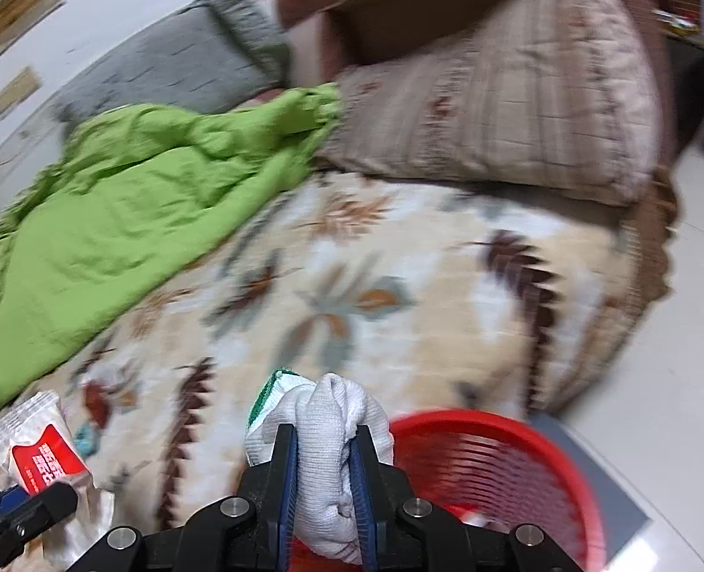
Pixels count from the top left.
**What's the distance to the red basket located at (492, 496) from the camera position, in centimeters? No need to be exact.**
24 centimeters, roughly.

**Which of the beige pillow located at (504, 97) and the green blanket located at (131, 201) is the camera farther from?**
The green blanket is further.

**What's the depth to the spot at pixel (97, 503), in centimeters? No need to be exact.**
Estimated at 14 centimeters.

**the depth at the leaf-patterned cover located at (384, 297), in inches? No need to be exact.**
The leaf-patterned cover located at (384, 297) sits about 14 inches away.

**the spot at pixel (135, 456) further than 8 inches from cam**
Yes

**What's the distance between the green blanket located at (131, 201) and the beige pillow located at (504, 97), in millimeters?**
approx 757 millimeters

